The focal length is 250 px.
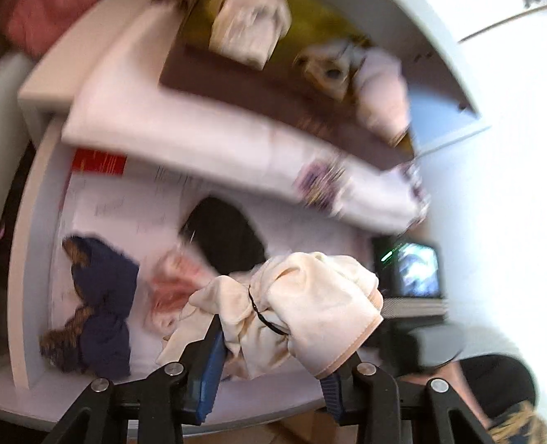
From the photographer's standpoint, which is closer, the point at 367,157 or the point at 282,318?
the point at 282,318

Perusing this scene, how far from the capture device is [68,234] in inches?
7.03

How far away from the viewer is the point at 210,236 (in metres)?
0.26

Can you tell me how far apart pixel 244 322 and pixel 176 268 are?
0.480 feet

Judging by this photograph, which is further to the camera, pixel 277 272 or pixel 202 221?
pixel 202 221

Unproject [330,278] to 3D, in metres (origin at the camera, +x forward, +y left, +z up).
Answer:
(0.089, -0.021, -0.020)

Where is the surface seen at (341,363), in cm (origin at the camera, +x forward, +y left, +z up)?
(7.3, -2.3, -4.7)

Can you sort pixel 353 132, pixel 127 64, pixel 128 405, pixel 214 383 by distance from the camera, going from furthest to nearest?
pixel 353 132, pixel 127 64, pixel 214 383, pixel 128 405

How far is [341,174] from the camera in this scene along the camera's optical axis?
0.23 m

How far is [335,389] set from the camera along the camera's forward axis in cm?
6.8

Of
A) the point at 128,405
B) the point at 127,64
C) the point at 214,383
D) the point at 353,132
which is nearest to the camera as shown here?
the point at 128,405

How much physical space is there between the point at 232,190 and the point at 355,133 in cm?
14.9

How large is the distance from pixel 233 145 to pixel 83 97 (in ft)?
0.37

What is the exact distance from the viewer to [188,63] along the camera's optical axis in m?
0.14

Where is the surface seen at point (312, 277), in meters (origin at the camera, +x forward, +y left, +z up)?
(0.091, -0.014, -0.020)

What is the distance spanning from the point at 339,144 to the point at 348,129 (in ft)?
0.06

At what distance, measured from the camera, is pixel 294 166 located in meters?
0.20

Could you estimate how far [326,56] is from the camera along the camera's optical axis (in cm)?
23.5

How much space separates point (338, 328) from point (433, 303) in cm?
17.4

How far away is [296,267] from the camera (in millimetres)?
95

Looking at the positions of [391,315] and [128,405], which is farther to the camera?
[391,315]

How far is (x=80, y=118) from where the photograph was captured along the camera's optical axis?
0.367ft

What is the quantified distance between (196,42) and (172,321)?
0.23 meters
